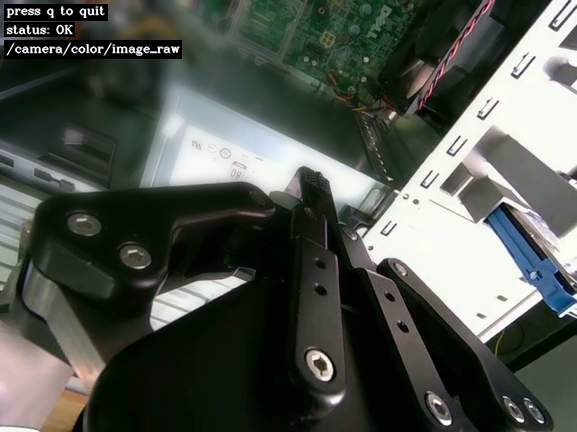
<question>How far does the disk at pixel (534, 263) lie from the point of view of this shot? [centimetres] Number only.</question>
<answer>29.1</answer>
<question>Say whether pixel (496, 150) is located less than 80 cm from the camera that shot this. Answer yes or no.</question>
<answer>Yes</answer>
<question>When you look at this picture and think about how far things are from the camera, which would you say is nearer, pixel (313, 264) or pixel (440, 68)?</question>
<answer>pixel (313, 264)</answer>
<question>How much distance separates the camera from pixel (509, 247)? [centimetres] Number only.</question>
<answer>31.8</answer>
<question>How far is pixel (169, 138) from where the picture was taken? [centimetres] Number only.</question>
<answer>20.4</answer>
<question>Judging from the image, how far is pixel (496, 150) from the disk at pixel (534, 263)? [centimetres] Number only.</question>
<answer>12.1</answer>
